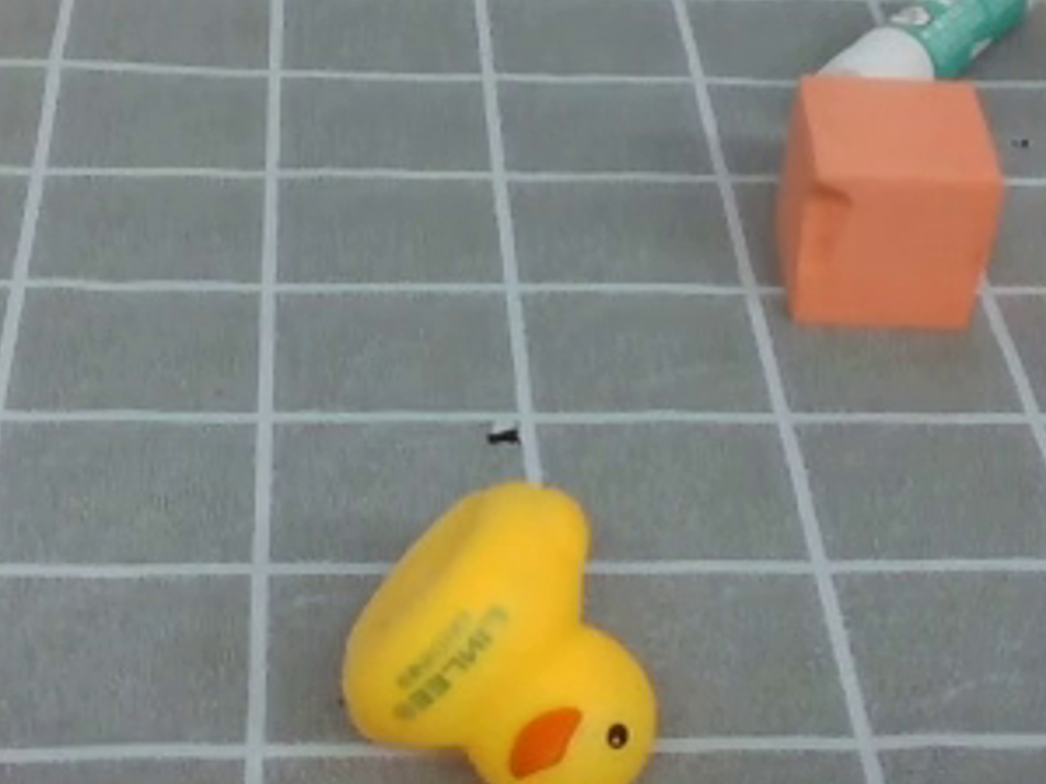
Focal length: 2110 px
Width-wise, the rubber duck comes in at 45 millimetres.
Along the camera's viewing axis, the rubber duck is 298 millimetres out.
